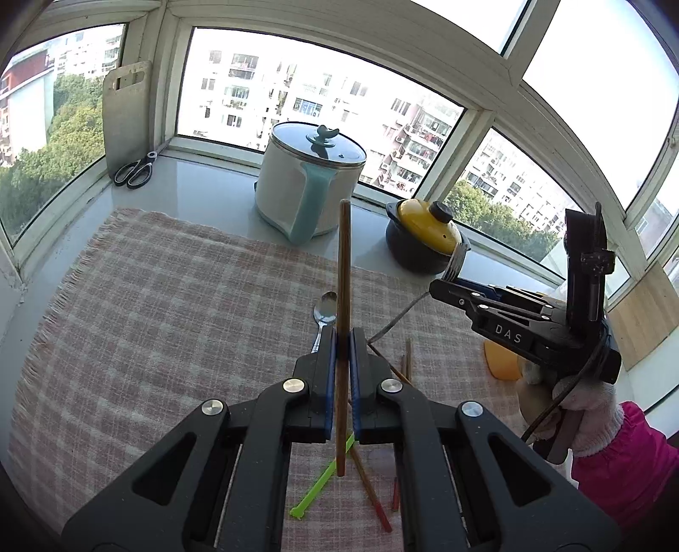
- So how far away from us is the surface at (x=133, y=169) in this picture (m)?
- 0.386 metres
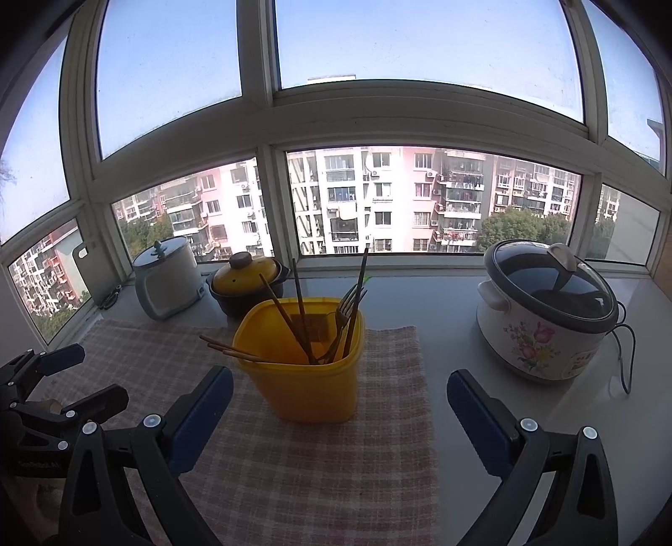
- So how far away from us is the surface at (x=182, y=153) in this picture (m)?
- 0.479 metres
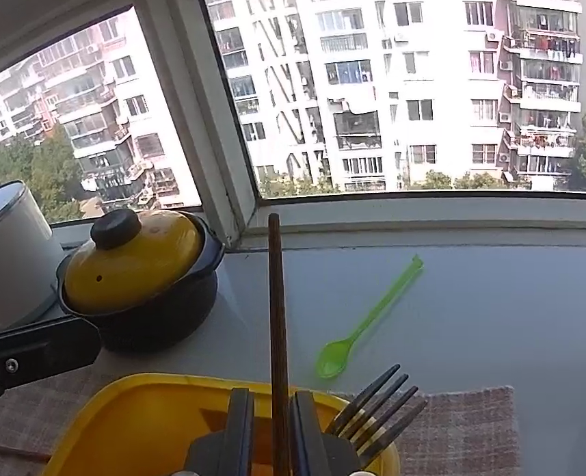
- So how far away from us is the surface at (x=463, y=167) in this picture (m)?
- 0.458 metres
